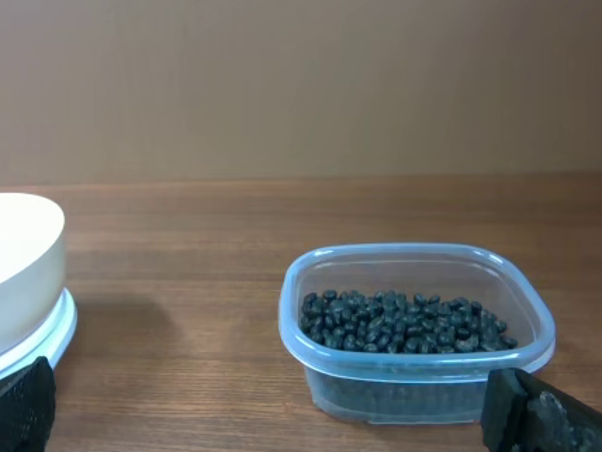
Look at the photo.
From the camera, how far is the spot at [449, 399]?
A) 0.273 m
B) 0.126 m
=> A
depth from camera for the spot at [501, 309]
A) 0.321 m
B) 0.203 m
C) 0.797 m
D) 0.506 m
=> A
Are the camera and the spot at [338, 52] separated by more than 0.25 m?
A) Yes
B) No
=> A
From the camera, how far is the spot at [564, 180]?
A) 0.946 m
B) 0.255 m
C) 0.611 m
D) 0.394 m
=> C
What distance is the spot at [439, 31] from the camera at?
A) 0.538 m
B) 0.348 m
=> A
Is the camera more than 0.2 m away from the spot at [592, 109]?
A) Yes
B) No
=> A
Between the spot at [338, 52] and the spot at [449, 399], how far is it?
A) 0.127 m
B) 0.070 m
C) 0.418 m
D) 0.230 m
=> C
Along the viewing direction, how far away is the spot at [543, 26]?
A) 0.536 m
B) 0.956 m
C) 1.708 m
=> A
